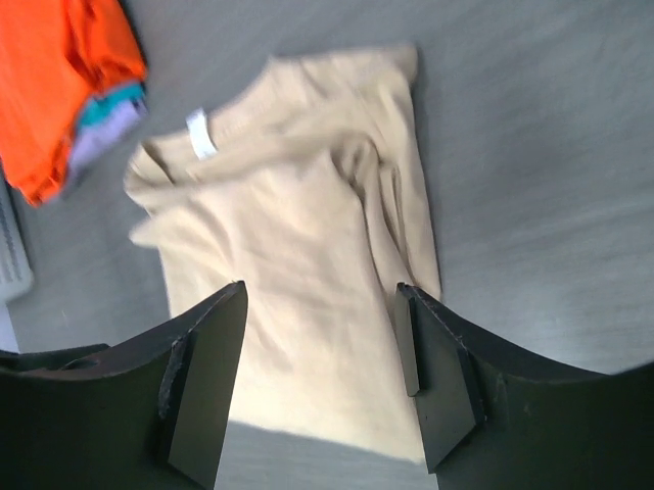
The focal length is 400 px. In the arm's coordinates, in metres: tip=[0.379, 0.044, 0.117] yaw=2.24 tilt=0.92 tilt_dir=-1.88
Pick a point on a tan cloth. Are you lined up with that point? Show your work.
Tan cloth: at (308, 208)
Spot straight below the gripper: (424, 256)
Gap right in the picture ≈ -0.063 m
Gap up in the picture ≈ 0.025 m
Picture right, in the arm's axes = (cos(yaw), sin(yaw)) = (cos(2.24), sin(2.24)) = (-0.620, 0.784)
Picture up, in the arm's axes = (-sin(yaw), cos(yaw)) = (-0.784, -0.620)
Move = gap right × picture right + gap up × picture up = -0.063 × (-0.620, 0.784) + 0.025 × (-0.784, -0.620) = (0.019, -0.065) m
Goal = tip + move = (0.379, 0.044) + (0.019, -0.065) = (0.398, -0.021) m
Length of the move = √(0.019² + (-0.065)²) = 0.068 m
Lined up (within 0.02 m)? 0.068 ≥ 0.02, so no
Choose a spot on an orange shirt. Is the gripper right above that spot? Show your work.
Orange shirt: at (66, 50)
Spot straight below the gripper: (424, 256)
Gap right in the picture ≈ -0.296 m
Gap up in the picture ≈ 0.149 m
Picture right, in the arm's axes = (cos(yaw), sin(yaw)) = (cos(2.24), sin(2.24)) = (-0.620, 0.784)
Picture up, in the arm's axes = (-sin(yaw), cos(yaw)) = (-0.784, -0.620)
Move = gap right × picture right + gap up × picture up = -0.296 × (-0.620, 0.784) + 0.149 × (-0.784, -0.620) = (0.067, -0.324) m
Goal = tip + move = (0.379, 0.044) + (0.067, -0.324) = (0.446, -0.280) m
Length of the move = √(0.067² + (-0.324)²) = 0.331 m
Lined up (within 0.02 m)? 0.331 ≥ 0.02, so no
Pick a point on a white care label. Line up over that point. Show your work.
White care label: at (205, 148)
Spot straight below the gripper: (424, 256)
Gap right in the picture ≈ -0.187 m
Gap up in the picture ≈ 0.067 m
Picture right, in the arm's axes = (cos(yaw), sin(yaw)) = (cos(2.24), sin(2.24)) = (-0.620, 0.784)
Picture up, in the arm's axes = (-sin(yaw), cos(yaw)) = (-0.784, -0.620)
Move = gap right × picture right + gap up × picture up = -0.187 × (-0.620, 0.784) + 0.067 × (-0.784, -0.620) = (0.063, -0.188) m
Goal = tip + move = (0.379, 0.044) + (0.063, -0.188) = (0.442, -0.144) m
Length of the move = √(0.063² + (-0.188)²) = 0.198 m
Lined up to begin with (within 0.02 m)? 0.198 ≥ 0.02, so no
